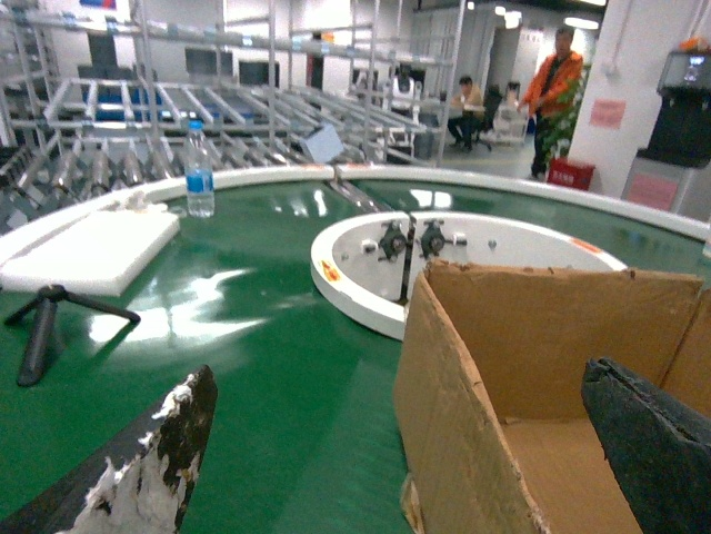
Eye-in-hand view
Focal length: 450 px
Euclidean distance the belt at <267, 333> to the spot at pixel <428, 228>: 571 mm
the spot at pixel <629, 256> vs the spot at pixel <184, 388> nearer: the spot at pixel <184, 388>
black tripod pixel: <43, 324>
